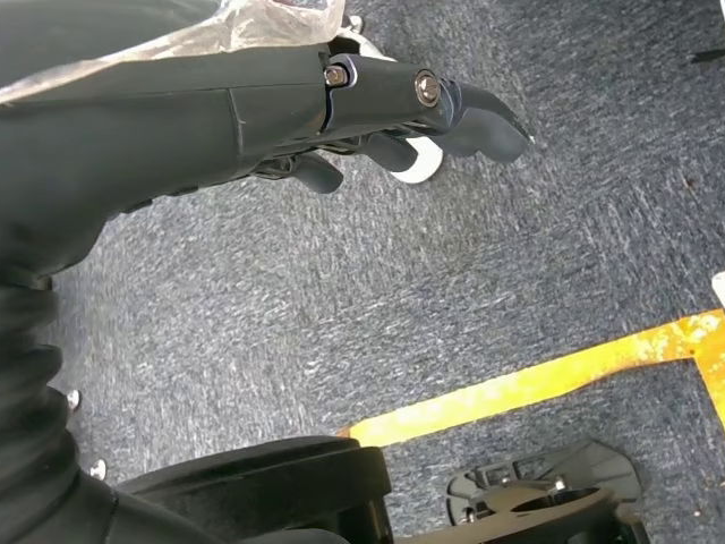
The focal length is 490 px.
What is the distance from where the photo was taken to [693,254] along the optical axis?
0.541 metres

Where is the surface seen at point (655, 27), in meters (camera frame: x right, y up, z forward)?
(0.385, 0.321, 0.618)

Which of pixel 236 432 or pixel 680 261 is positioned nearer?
pixel 680 261

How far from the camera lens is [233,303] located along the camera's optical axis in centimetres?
95.5

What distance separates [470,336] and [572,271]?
0.525 feet

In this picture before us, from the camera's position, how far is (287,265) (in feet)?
2.947

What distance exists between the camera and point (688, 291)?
53.7 centimetres

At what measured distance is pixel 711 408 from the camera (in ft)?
1.650

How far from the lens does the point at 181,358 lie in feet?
3.315

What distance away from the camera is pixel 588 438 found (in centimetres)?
56.3

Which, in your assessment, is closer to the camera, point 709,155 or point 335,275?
point 709,155

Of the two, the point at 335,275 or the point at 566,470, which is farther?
the point at 335,275

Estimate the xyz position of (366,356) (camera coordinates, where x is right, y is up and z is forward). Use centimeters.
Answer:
(0.7, -13.1, 76.2)

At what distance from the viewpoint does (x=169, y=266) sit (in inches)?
43.12

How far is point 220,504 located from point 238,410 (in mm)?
809

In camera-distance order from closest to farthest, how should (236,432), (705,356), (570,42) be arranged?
(705,356) → (570,42) → (236,432)

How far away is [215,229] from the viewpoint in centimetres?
103.3

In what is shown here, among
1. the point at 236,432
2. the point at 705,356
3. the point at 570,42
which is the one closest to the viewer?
the point at 705,356

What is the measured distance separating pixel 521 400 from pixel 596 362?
0.104m

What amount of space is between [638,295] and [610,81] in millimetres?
292

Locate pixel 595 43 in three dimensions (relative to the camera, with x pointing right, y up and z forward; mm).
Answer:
(323, 317, 658)

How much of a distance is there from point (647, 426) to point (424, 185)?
17.62 inches

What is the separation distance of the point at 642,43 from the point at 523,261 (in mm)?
326
